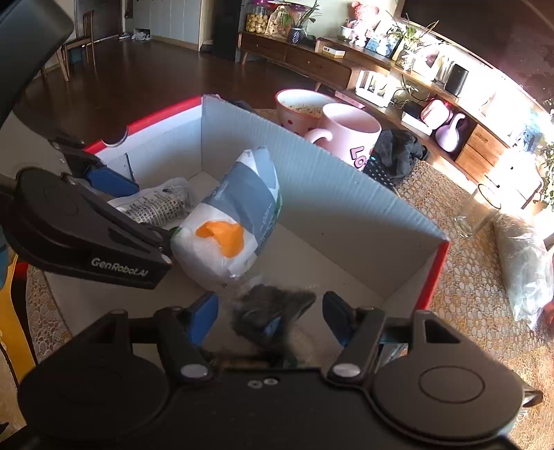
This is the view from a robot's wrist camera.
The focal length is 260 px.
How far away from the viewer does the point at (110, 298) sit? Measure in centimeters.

20.7

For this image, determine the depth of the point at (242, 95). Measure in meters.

1.625

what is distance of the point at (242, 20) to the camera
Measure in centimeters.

168.4

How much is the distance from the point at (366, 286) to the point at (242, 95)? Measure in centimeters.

175.8

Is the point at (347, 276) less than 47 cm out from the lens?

yes

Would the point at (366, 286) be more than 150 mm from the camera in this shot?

yes

